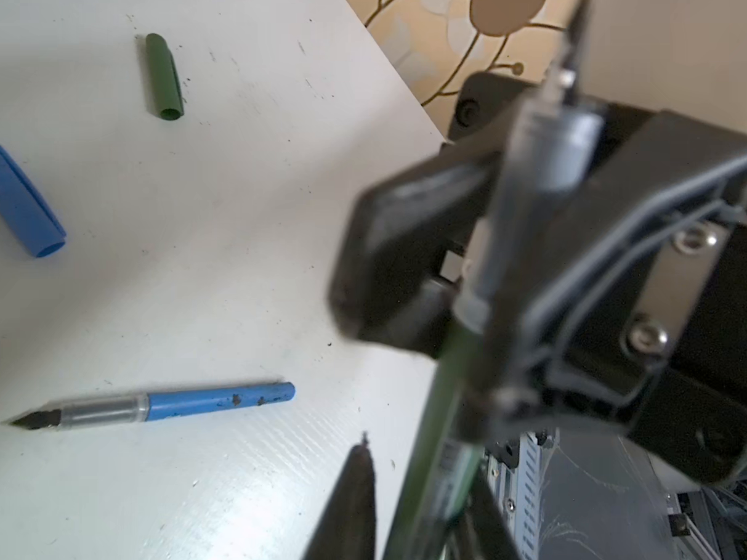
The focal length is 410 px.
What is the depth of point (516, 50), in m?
0.589
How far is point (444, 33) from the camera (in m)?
0.601
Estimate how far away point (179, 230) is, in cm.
24.2
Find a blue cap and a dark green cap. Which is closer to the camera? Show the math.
Blue cap: at (4, 193), depth ≈ 17.9 cm
Dark green cap: at (163, 75), depth ≈ 26.7 cm
Comparison: 17.9 < 26.7
Answer: blue cap
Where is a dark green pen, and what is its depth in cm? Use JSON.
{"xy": [434, 440], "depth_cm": 6.5}
